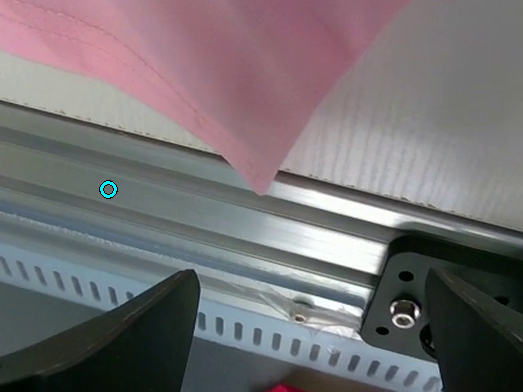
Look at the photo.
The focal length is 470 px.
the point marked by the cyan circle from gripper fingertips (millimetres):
117
